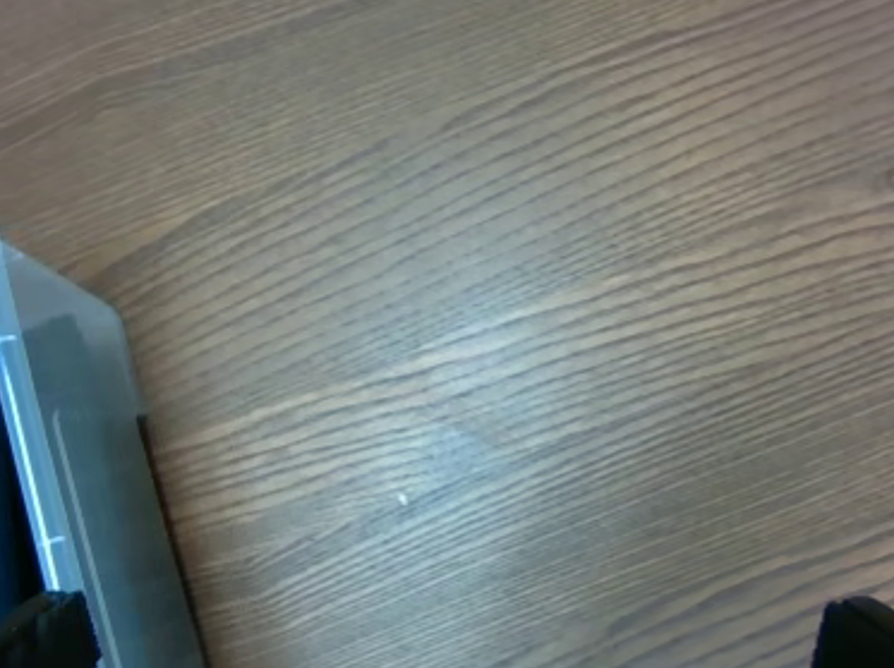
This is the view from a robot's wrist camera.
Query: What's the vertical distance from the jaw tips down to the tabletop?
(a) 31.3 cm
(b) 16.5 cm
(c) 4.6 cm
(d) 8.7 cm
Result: a
